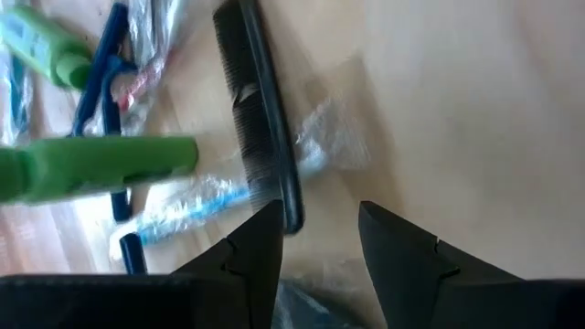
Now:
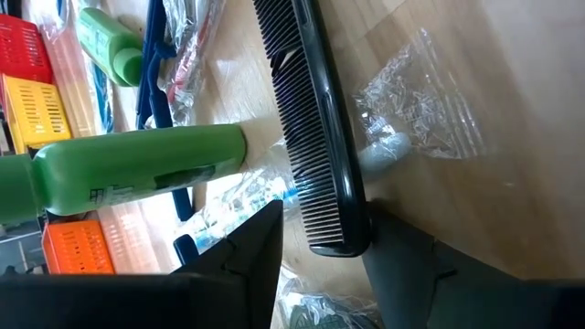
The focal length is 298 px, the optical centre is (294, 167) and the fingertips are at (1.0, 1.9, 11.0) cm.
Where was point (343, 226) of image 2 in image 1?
[286, 214]
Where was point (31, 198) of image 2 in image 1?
[15, 183]
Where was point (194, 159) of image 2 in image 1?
[157, 163]
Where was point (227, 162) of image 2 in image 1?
[181, 167]
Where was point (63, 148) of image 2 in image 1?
[50, 146]
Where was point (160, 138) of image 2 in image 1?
[131, 144]
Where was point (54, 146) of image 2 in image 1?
[40, 144]
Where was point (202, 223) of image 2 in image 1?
[150, 222]
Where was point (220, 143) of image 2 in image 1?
[179, 152]
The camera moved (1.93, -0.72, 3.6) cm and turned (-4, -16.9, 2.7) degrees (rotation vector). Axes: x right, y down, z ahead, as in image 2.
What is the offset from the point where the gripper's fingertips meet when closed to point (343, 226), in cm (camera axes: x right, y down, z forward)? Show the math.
Match in image 1: (286, 214)
Lens distortion: small
Without the rotation = (286, 214) rotated by (4, 16.9, -2.7) degrees = (377, 192)
Shift in x = 377 - 343 = 34 px
Pixels from centre = 377 - 294 = 83 px
Depth = (focal length * move right - pixels from centre * move ahead) / shift = (298 * 1.93 - 83 * 3.6) / 34 = (575.14 - 298.8) / 34 = 276.34 / 34 = 8.1 cm
Right of the camera = (x - centre x) * depth / focal length = (343 - 294) * 8.1 / 298 = 1.3 cm
Down from the camera = (y - centre y) * depth / focal length = (226 - 167) * 8.1 / 298 = 1.6 cm
Offset = (right, down, depth) - fingertips = (1.3, 1.6, 8.1) - (1.0, 1.9, 11.0) = (0.3, -0.3, -2.9) cm
Between the fingers? maybe
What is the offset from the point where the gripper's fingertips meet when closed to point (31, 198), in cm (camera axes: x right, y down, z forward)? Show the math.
Match in image 1: (15, 183)
Lens distortion: small
Without the rotation = (15, 183) rotated by (4, 16.9, -2.7) degrees = (148, 170)
Shift in x = 148 - 31 = 117 px
Pixels from centre = 148 - 294 = -146 px
Depth = (focal length * move right - pixels from centre * move ahead) / shift = (298 * 1.93 - (-146) * 3.6) / 117 = (575.14 - (-525.6)) / 117 = 1100.74 / 117 = 9.4 cm
Right of the camera = (x - centre x) * depth / focal length = (31 - 294) * 9.4 / 298 = -8.3 cm
Down from the camera = (y - centre y) * depth / focal length = (198 - 167) * 9.4 / 298 = 1.0 cm
Offset = (right, down, depth) - fingertips = (-8.3, 1.0, 9.4) - (1.0, 1.9, 11.0) = (-9.3, -0.9, -1.6) cm
Between the fingers? no
